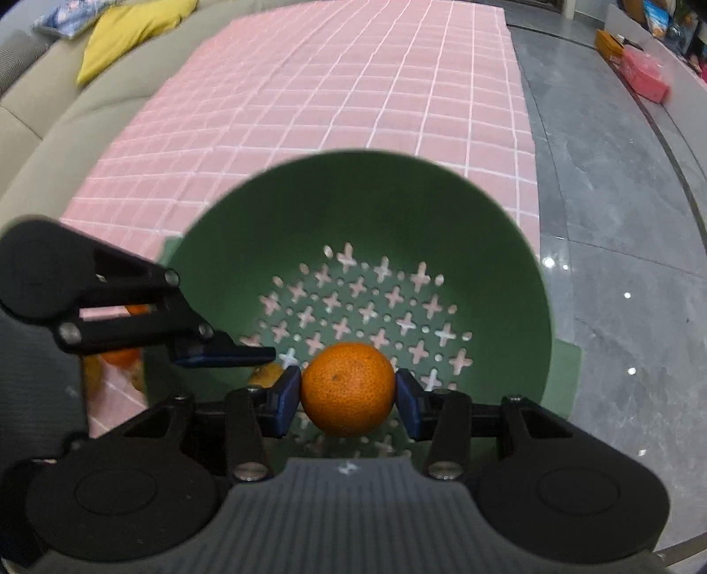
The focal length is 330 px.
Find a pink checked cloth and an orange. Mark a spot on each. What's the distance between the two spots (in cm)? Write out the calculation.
Pink checked cloth: at (309, 88), depth ≈ 35.3 cm
Orange: at (347, 379), depth ≈ 11.8 cm
Difference across the image ≈ 29.5 cm
Depth difference = 35.3 - 11.8 = 23.5 cm
Straight-line distance = √(difference across the image² + depth difference²) = √(29.5² + 23.5²) = 37.7 cm
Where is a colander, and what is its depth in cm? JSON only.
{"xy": [353, 198], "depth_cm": 19.8}
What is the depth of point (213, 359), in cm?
12.3
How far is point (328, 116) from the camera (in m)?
0.320
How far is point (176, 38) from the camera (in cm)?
63.0
